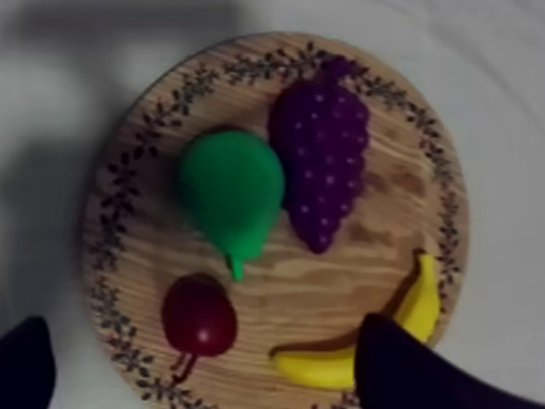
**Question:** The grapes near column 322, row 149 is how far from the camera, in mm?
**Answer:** The depth is 305 mm.

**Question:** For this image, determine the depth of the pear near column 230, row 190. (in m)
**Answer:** Maybe 0.29 m.

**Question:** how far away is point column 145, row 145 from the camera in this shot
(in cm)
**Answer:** That's 31 cm.

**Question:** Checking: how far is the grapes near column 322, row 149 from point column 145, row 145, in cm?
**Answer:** Around 11 cm.

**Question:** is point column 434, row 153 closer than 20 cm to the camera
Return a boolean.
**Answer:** False

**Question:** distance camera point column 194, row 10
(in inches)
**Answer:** Looks like 12 in.

